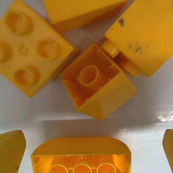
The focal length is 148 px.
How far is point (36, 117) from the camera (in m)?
0.113
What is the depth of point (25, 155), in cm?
12.0
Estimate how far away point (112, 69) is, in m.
0.081
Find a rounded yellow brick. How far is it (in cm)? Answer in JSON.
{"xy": [81, 154], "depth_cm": 9.5}
